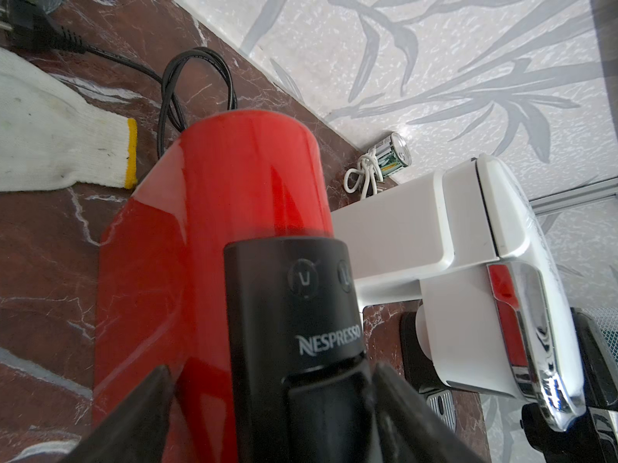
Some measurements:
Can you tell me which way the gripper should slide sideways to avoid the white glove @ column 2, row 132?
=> right
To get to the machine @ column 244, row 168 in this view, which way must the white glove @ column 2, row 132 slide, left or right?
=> right
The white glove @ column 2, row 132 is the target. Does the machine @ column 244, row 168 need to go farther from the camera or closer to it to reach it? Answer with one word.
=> farther
